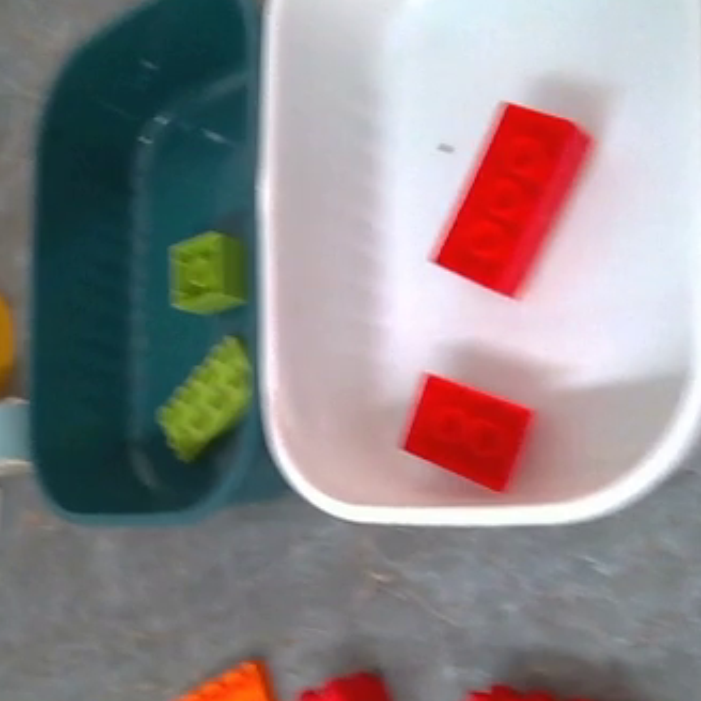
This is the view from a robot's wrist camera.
Sweeping the red plastic brick at column 528, row 169 away from the green brick at column 206, row 261 means moving it which way in the image, left or right?
right

If the picture were gradually cropped from its left side, which of the green brick at column 206, row 261 or the red plastic brick at column 528, row 169 would survive longer?
the red plastic brick

